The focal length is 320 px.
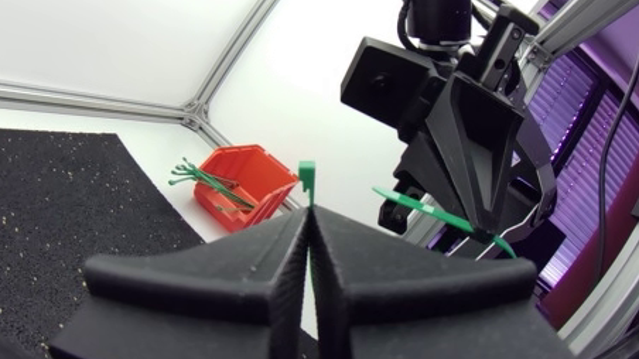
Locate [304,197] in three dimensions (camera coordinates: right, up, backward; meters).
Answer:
(-0.041, -0.049, -0.889)

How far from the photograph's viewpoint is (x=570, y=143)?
77.82 inches

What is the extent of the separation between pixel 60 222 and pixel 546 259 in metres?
2.241

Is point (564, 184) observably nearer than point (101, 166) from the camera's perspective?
No

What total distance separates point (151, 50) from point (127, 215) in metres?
0.446

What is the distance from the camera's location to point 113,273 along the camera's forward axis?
4.0 centimetres

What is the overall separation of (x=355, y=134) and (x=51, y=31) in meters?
0.760

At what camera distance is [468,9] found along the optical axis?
0.653ft

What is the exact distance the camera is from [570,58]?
1.986 meters

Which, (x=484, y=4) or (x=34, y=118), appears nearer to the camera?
(x=34, y=118)

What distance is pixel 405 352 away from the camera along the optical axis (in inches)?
1.37

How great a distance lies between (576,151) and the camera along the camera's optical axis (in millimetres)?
1992

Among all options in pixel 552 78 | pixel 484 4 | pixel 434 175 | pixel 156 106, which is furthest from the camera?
pixel 552 78

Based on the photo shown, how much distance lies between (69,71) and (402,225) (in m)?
0.687

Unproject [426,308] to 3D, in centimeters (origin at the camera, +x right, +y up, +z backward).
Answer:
(1.5, -1.9, -4.1)

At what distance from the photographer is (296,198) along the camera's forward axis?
2.937 feet

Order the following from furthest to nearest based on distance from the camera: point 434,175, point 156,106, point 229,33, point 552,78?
point 552,78 > point 229,33 > point 156,106 > point 434,175

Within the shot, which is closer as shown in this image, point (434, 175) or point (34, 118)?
point (434, 175)

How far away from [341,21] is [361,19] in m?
0.057

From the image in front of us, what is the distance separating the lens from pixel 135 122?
0.707 metres

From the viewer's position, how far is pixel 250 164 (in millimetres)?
786

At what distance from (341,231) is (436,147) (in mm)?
105

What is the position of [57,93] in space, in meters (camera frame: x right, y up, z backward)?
(-0.532, 0.148, -0.472)
